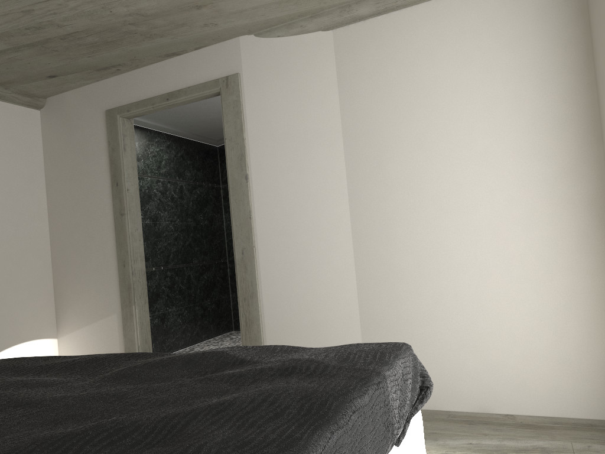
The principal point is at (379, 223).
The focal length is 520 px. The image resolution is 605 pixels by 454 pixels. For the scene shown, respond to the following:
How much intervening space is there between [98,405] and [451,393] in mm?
2399

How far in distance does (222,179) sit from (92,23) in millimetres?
4402

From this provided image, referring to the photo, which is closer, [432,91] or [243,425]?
[243,425]

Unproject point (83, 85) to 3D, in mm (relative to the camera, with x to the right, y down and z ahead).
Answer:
(-2667, -1237, 4639)

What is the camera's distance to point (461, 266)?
10.9 ft

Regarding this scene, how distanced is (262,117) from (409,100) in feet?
3.74

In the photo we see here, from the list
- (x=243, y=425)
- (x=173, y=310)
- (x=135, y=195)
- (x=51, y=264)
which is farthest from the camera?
(x=173, y=310)

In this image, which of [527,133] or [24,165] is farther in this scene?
[24,165]

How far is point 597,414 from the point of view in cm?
300

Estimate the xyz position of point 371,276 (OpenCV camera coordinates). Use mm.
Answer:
(-61, 372, 3607)

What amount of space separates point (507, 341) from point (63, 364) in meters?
2.37

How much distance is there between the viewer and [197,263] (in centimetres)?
707

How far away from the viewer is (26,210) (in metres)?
4.69

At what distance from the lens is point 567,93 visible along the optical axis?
3.05m

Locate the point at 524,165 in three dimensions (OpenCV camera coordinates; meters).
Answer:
(0.88, -0.35, 3.16)

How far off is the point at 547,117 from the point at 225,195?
5.75 m

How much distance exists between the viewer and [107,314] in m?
4.56

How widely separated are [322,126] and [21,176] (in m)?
3.00

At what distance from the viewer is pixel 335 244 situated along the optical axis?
146 inches

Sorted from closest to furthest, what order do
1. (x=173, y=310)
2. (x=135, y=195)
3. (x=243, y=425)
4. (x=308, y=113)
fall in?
(x=243, y=425)
(x=308, y=113)
(x=135, y=195)
(x=173, y=310)

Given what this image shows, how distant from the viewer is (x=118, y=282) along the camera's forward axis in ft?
14.8

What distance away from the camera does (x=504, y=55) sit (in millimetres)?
3197

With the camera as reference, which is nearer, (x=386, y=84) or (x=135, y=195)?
(x=386, y=84)
